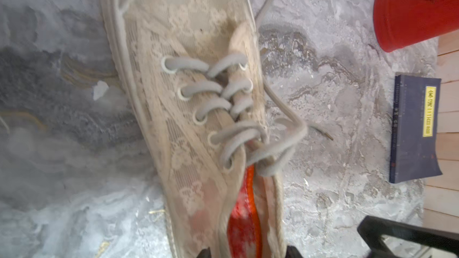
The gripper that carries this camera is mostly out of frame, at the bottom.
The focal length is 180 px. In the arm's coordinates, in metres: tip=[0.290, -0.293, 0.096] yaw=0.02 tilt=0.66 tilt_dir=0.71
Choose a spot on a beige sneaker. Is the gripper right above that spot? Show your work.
Beige sneaker: pixel (182, 35)
Going straight down, the gripper lands at: (203, 207)
Error right in the image: about -0.024 m
Error up in the image: about 0.113 m
Image right, in the arm's axes = (cos(yaw), sin(yaw)) = (cos(0.02), sin(0.02)) = (1.000, 0.020)
Image up, in the arm's axes = (-sin(yaw), cos(yaw)) = (-0.020, 1.000)
Move = error right * image right + error up * image up = -0.024 * (1.000, 0.020) + 0.113 * (-0.020, 1.000) = (-0.026, 0.113) m
New position = tip + move = (0.290, -0.293) + (-0.026, 0.113) = (0.264, -0.180) m
Distance to move = sqrt((-0.026)^2 + 0.113^2) = 0.116 m
Lined up (within 0.02 m)? 0.116 >= 0.02, so no
